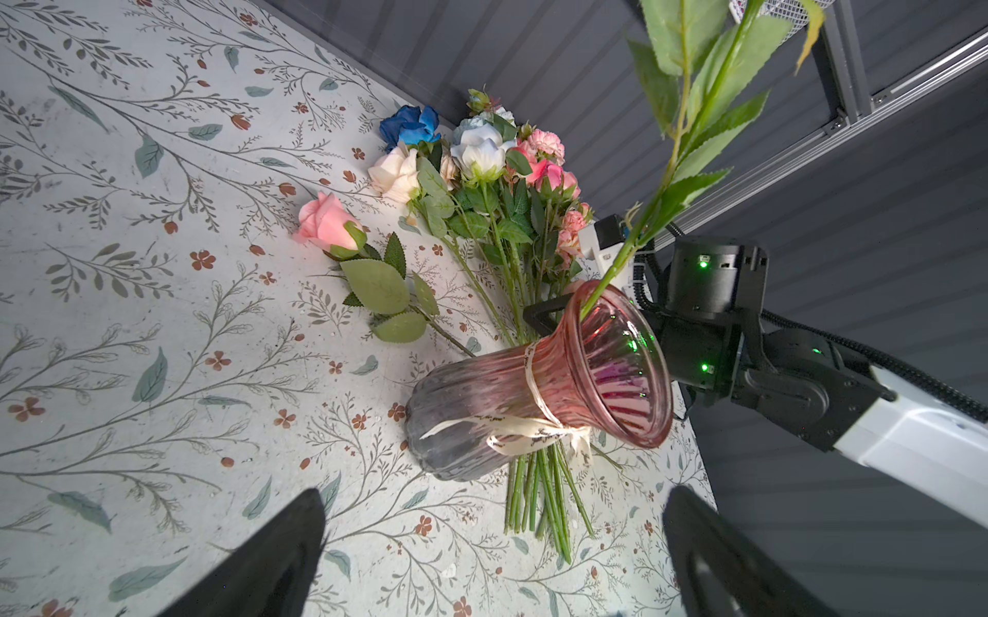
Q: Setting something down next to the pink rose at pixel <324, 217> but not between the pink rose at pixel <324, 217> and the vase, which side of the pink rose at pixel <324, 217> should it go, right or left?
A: Left.
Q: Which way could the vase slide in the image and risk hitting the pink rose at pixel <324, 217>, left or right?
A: Left.
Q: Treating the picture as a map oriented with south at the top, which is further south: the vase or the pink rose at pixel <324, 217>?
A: The pink rose.
